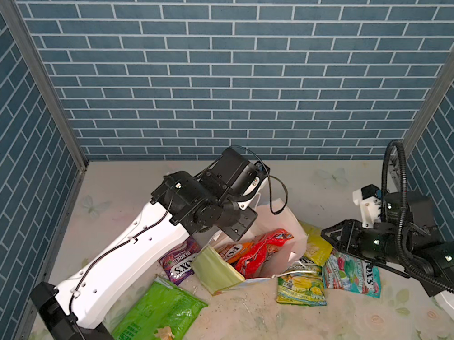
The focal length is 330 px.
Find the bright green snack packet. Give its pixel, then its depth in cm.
(157, 324), 82.5 cm
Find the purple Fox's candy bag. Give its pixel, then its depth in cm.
(178, 264), 94.3 cm
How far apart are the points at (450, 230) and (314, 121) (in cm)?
53.3
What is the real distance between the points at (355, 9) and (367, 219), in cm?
56.6
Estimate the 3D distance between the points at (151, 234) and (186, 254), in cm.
53.4
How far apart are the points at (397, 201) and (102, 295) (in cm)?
46.6
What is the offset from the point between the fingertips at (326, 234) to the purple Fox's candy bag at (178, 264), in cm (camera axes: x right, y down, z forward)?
-35.8, 11.2, 21.4
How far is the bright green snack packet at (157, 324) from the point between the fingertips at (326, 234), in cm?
46.6
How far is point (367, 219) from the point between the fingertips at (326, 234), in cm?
10.5
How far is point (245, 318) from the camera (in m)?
0.878
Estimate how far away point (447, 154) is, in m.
1.009
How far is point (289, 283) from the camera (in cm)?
90.3
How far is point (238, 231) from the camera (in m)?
0.620
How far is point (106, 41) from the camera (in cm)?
92.0
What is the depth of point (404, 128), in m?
1.166
